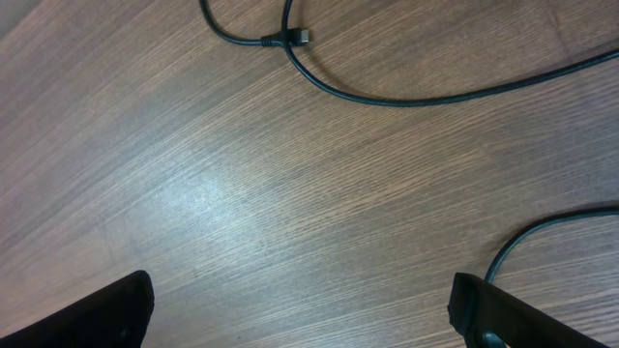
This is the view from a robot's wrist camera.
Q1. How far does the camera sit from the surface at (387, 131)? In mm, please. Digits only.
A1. 268

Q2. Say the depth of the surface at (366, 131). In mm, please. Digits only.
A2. 273

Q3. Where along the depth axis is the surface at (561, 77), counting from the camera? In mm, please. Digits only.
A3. 229

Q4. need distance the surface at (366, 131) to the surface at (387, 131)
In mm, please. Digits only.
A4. 18

